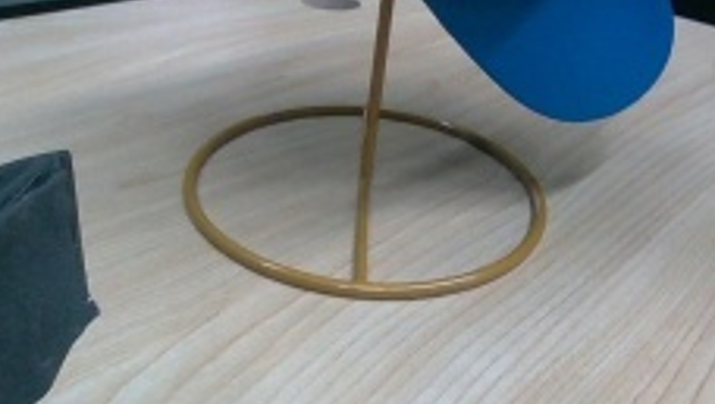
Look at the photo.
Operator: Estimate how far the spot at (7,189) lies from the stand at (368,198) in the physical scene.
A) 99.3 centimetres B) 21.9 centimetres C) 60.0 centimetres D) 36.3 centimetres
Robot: B)
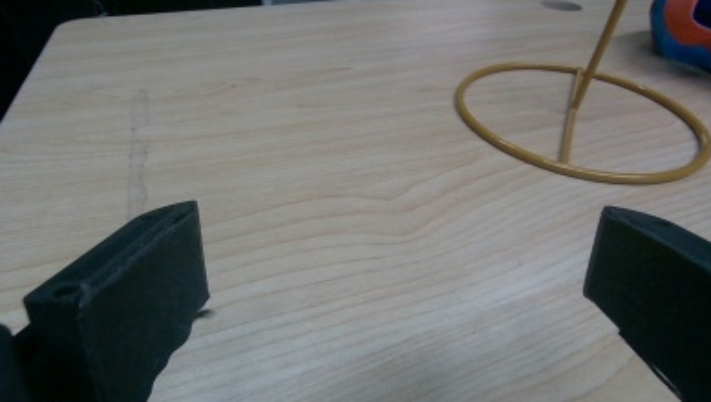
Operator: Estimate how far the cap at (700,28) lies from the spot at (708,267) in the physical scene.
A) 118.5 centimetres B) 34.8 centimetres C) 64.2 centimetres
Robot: B)
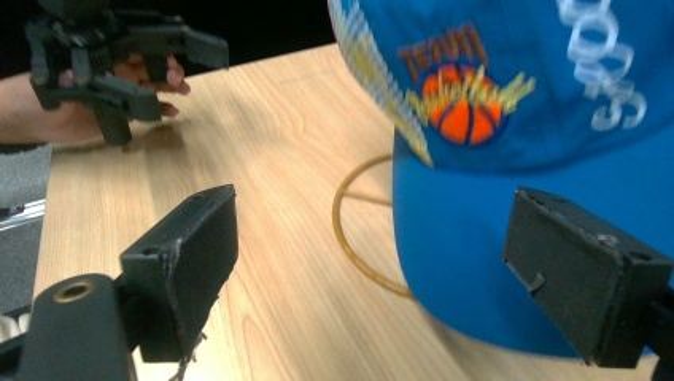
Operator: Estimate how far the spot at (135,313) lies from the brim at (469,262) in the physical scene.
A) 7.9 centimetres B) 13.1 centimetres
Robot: B)
